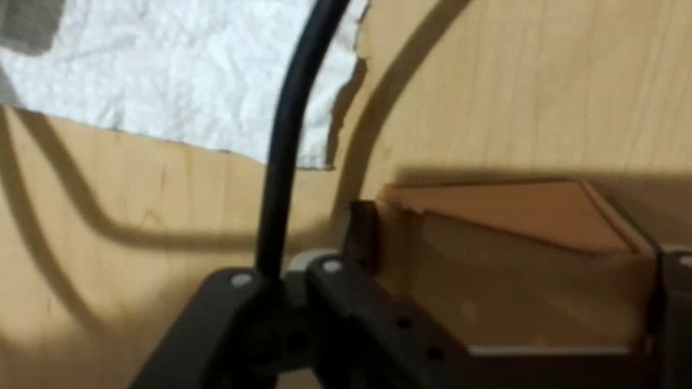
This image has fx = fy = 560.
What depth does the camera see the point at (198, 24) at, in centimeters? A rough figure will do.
approximately 15 centimeters
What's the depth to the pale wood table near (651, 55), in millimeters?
approximately 165 millimeters
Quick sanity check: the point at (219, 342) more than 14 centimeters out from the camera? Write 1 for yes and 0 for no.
0
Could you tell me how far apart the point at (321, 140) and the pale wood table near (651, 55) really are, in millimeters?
approximately 106 millimeters
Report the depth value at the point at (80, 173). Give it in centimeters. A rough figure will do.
approximately 15 centimeters
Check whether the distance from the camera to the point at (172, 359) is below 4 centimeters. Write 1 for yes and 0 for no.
0
